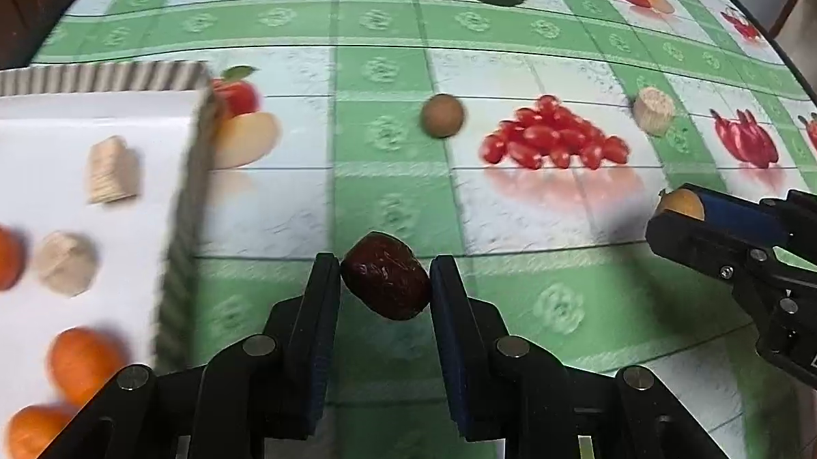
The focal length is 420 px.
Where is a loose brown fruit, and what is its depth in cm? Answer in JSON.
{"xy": [443, 116], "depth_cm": 20.1}
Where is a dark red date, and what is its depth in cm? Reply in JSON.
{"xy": [386, 276], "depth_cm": 11.4}
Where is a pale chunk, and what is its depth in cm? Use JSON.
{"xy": [654, 110], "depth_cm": 21.6}
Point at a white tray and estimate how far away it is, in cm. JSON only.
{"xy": [47, 146], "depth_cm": 18.1}
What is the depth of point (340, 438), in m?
0.126
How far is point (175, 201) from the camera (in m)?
0.139
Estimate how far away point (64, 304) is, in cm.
13.7
